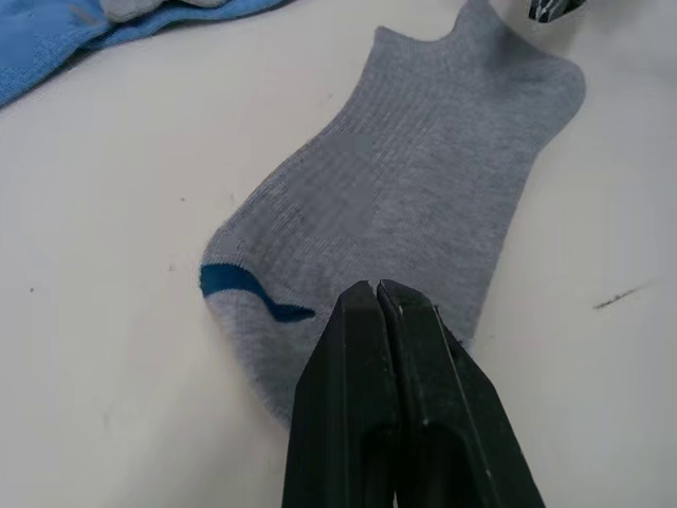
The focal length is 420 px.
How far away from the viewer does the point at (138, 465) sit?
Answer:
10 cm from the camera.
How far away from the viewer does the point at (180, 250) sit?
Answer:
13 cm from the camera.
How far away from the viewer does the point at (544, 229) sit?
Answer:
13 cm from the camera.
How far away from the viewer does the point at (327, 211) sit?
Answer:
13 cm from the camera.
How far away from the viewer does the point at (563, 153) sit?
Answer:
15 cm from the camera.
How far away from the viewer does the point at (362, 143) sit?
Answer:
15 cm from the camera.
